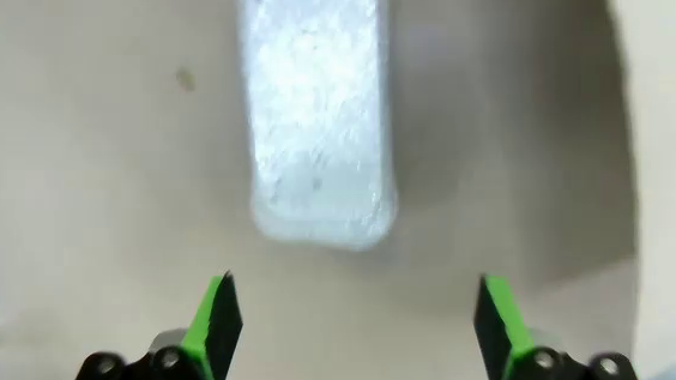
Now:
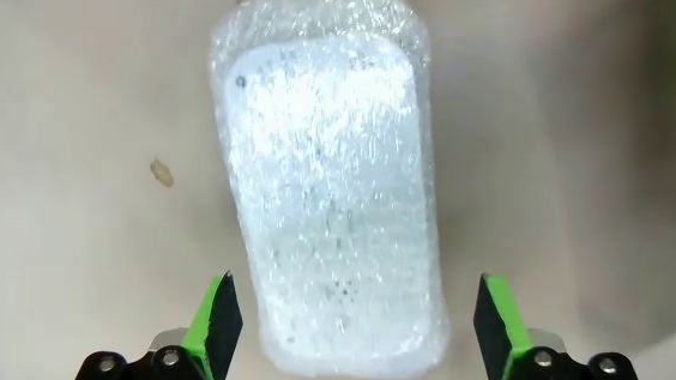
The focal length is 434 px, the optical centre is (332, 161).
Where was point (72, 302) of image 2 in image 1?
[88, 198]
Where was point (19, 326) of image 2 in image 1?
[33, 227]
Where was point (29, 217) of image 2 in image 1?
[62, 120]
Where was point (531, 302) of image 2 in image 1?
[474, 210]
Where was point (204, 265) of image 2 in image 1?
[209, 158]
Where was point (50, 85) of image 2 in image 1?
[100, 9]
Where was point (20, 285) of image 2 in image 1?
[42, 186]
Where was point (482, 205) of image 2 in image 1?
[432, 119]
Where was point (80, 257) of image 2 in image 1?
[104, 154]
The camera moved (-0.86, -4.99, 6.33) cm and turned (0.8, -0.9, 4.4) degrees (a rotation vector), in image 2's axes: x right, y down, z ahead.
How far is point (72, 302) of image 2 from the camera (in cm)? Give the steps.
In image 1: (88, 198)
Lens distortion: too large to triangulate
Estimated depth ≈ 25.9 cm
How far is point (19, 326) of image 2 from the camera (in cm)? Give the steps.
In image 1: (33, 227)
Lens distortion: too large to triangulate
Estimated depth ≈ 27.9 cm
